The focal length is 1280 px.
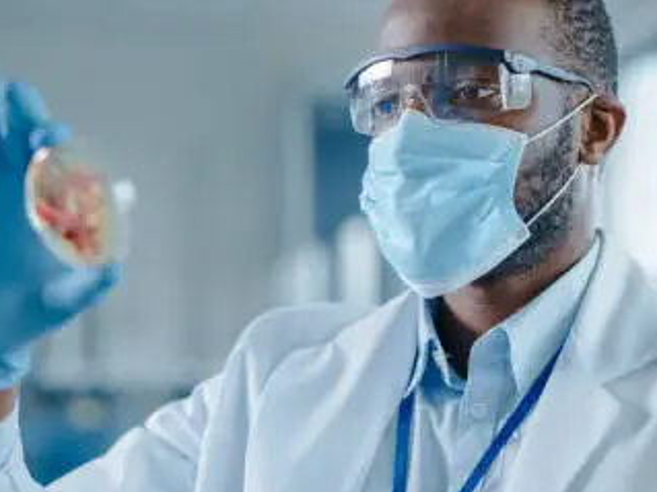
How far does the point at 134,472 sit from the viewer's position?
1536mm

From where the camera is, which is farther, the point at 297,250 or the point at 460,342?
the point at 297,250

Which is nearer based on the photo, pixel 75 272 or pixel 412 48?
pixel 75 272

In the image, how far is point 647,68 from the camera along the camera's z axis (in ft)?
19.8

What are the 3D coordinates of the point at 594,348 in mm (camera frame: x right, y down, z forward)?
(297, 115, 1449)

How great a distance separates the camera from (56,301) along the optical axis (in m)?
1.12

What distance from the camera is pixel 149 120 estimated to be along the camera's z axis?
6364 millimetres

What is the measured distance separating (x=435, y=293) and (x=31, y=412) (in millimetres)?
4167

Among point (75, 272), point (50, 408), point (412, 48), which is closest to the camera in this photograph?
point (75, 272)

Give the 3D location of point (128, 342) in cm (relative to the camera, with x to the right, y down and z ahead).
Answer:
(-97, 47, 621)

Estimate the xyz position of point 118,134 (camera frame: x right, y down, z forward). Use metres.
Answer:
(-1.04, -0.55, 6.30)

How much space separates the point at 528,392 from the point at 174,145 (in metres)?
5.07

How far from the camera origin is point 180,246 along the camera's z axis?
6374 millimetres

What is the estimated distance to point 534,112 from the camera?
1541 millimetres

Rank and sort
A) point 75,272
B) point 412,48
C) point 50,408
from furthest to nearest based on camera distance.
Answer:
point 50,408 → point 412,48 → point 75,272

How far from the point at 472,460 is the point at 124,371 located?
4.89 meters

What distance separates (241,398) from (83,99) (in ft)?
16.1

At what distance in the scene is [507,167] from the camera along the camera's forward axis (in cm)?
153

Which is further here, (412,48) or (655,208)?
(655,208)

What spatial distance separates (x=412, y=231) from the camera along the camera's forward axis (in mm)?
1514

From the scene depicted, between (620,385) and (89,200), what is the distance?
637mm

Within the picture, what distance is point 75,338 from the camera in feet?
19.9

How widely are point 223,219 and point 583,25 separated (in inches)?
195
